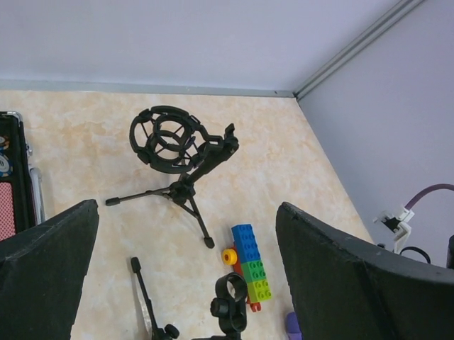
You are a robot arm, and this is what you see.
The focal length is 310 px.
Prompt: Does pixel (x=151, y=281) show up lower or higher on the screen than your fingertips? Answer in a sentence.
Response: Pixel (x=151, y=281) is lower in the frame.

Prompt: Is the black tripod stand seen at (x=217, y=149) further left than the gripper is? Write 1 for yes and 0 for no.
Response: 0

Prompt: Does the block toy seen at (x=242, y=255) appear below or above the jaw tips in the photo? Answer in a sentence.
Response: The block toy seen at (x=242, y=255) appears below the jaw tips in the photo.

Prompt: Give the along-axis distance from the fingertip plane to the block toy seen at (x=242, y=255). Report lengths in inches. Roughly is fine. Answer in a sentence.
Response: The block toy seen at (x=242, y=255) lies ahead of the gripper tips, along the gripper axis, by 6 in.

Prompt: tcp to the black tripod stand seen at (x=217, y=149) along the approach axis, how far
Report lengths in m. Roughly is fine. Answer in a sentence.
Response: Along the tool axis, the black tripod stand seen at (x=217, y=149) sits beyond the tool tip by 0.19 m.

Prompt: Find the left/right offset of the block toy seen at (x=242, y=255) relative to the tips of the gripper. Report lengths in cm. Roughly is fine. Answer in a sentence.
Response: The left/right gap between the gripper fingers and the block toy seen at (x=242, y=255) measures 10 cm right.

